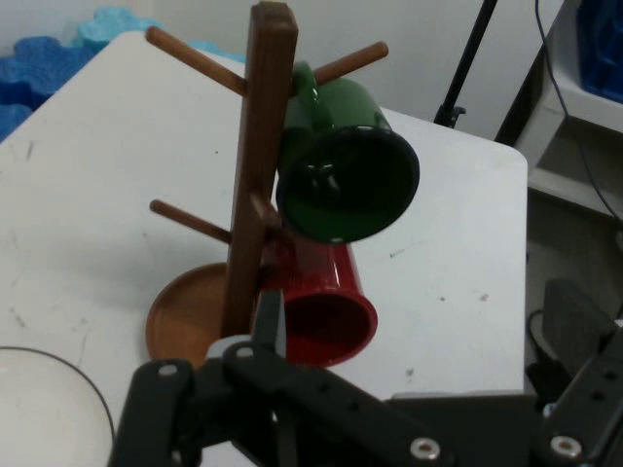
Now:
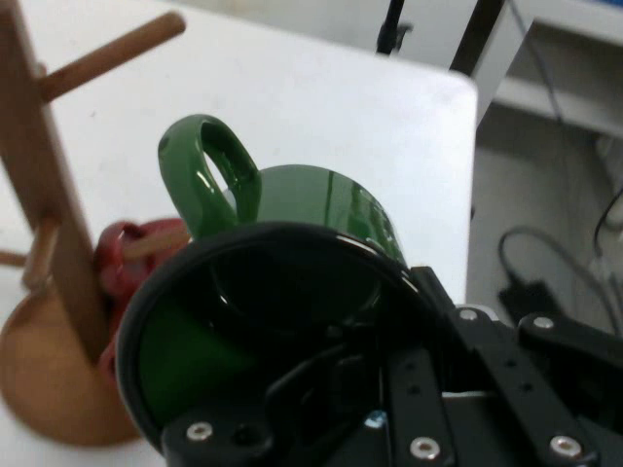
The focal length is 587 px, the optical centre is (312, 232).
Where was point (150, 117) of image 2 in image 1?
hidden
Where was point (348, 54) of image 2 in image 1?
[419, 124]
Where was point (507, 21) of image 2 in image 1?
[543, 114]
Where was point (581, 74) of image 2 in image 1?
[604, 172]
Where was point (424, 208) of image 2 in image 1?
[487, 247]
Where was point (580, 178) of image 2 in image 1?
[601, 268]
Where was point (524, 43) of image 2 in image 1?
[552, 141]
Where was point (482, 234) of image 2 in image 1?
hidden
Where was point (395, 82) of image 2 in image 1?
[458, 148]
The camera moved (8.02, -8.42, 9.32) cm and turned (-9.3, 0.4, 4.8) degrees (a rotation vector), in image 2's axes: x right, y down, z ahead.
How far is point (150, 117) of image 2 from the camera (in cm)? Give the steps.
Match in image 1: hidden, so can't triangulate
Depth ≈ 58.4 cm
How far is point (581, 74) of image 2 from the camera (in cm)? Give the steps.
Match in image 1: (604, 172)
Lens distortion: small
Without the rotation = (604, 172) rotated by (9.3, -0.4, -4.8) degrees = (598, 48)
Disparity in y = 48 - 74 = -26 px
Pixels from centre = 48 - 232 = -184 px
Depth = (focal length × move down - pixels from centre × move ahead) / disparity = (587 × (-8.42) - (-184) × 9.32) / (-26) = (-4942.54 - (-1714.88)) / (-26) = -3227.66 / (-26) = 124.1 cm
